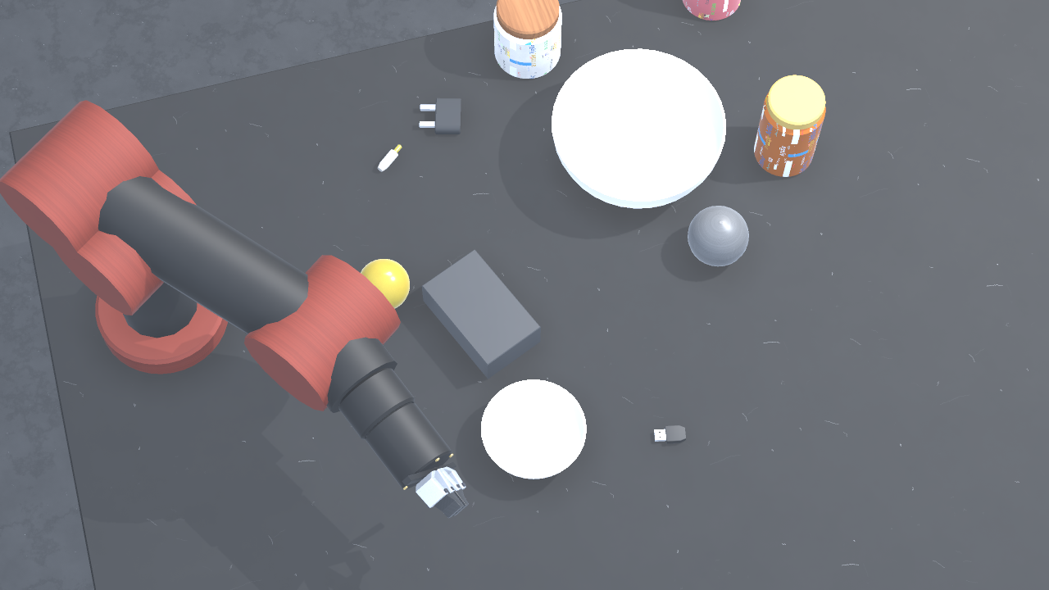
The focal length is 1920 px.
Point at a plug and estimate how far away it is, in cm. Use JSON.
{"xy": [388, 158], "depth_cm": 217.1}
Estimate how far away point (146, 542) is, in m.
1.996
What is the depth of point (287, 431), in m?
2.047
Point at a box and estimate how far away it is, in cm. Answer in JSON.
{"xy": [481, 314], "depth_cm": 205.9}
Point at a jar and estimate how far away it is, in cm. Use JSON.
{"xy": [527, 36], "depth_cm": 214.2}
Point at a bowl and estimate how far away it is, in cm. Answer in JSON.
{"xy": [638, 128], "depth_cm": 219.5}
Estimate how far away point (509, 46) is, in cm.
216.6
